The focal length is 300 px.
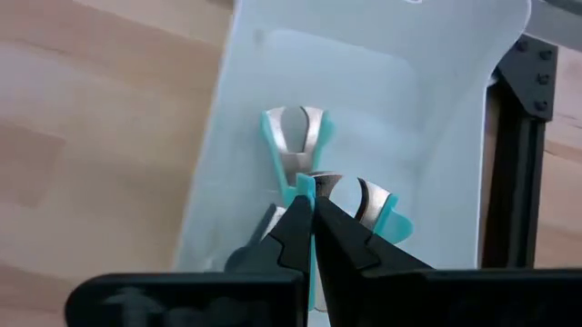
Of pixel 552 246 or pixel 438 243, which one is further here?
pixel 552 246

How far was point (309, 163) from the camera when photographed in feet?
0.565

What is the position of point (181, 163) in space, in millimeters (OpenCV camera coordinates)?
(-69, 0, 189)

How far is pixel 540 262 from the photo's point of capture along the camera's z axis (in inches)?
8.52

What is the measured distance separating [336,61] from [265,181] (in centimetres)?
10.2

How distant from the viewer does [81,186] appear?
176 mm

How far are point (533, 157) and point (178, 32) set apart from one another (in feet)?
0.869

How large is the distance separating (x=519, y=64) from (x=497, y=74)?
1.8cm

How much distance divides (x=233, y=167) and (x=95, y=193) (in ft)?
0.276

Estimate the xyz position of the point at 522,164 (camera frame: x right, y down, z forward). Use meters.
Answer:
(0.164, 0.001, 0.206)

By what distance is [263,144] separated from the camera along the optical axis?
198mm

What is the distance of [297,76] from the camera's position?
0.687ft

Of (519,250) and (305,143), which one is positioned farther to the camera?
(519,250)

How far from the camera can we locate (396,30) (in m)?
0.202

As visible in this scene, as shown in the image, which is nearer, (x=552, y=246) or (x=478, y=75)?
(x=478, y=75)

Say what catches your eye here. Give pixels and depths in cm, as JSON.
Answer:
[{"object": "teal staple remover", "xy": [294, 163], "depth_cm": 17.0}]

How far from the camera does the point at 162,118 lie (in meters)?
0.192

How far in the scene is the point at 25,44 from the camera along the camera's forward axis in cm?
18.5
